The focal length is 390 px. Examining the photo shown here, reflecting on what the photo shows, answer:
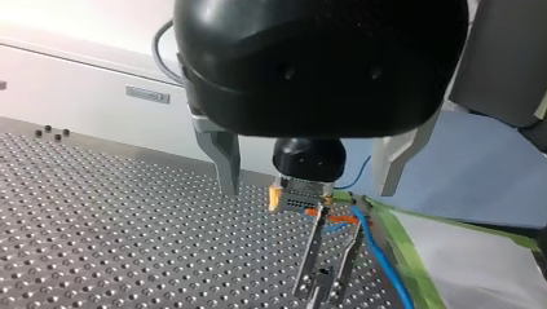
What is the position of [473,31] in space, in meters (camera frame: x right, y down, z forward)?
(0.581, -0.356, 1.147)

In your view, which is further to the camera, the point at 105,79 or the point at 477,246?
the point at 105,79

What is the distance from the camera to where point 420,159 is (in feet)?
2.96

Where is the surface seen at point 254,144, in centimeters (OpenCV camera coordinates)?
(-5.7, -3.1, 116.5)

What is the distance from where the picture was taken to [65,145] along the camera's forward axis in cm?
61.8

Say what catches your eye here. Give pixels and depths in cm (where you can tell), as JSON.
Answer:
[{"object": "blue cable", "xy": [380, 257]}, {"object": "held connector", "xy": [300, 195], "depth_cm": 39.6}, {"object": "connector stand thin metal posts", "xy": [313, 248], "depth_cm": 22.9}]

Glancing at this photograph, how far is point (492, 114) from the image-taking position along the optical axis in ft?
3.70

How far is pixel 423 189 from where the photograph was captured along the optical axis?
0.81 metres

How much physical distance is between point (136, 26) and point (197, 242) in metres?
0.83

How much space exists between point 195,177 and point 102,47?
69.1 cm

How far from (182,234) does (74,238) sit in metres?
0.11

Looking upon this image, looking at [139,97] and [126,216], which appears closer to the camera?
[126,216]

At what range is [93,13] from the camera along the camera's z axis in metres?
1.08

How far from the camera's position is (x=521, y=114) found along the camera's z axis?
3.516ft

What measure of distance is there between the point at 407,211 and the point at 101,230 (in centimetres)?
53.4

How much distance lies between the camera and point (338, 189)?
708 millimetres

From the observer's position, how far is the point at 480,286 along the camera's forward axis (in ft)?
1.75

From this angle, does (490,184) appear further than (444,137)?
No
